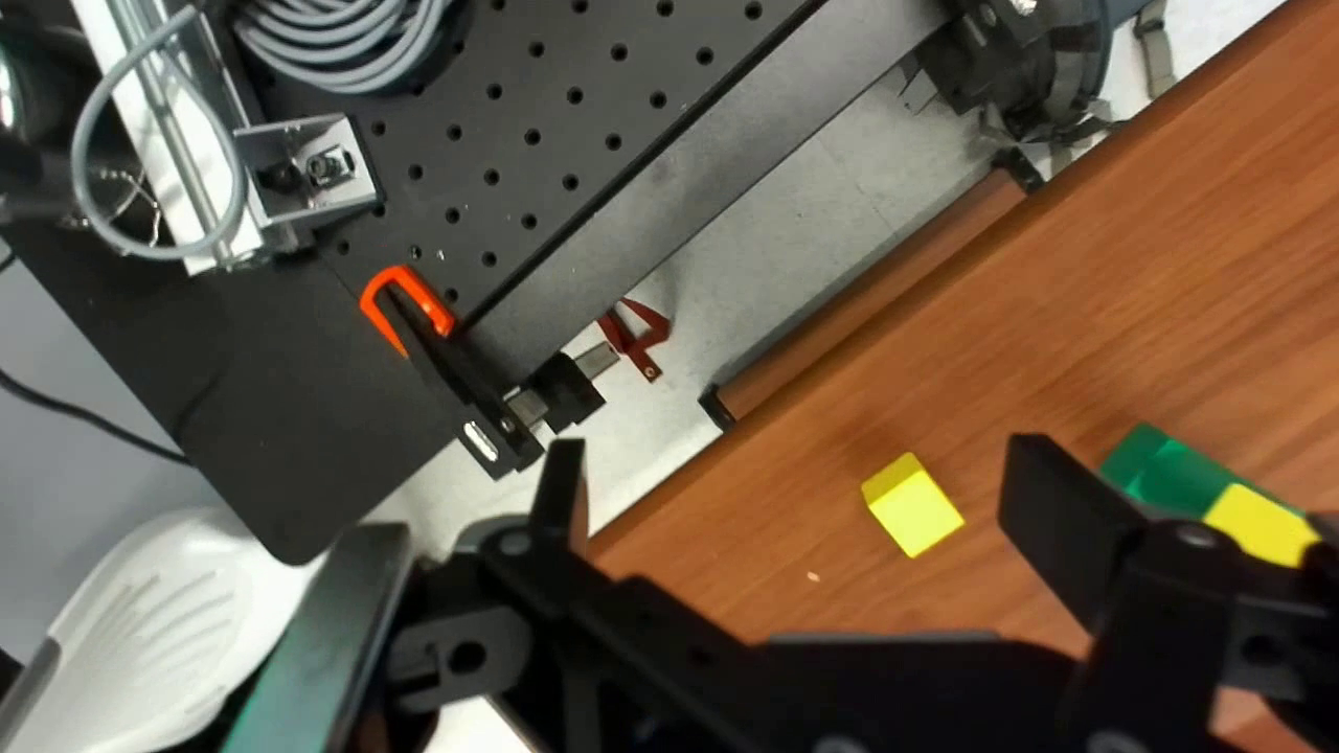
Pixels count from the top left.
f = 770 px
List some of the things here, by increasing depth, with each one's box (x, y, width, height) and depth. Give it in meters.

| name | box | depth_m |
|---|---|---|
| green block | [1099, 424, 179, 95] | 0.307 |
| coiled grey cable | [233, 0, 220, 95] | 0.323 |
| black perforated metal board | [255, 0, 566, 320] | 0.331 |
| yellow block | [861, 453, 103, 104] | 0.342 |
| black clamp | [360, 266, 183, 213] | 0.349 |

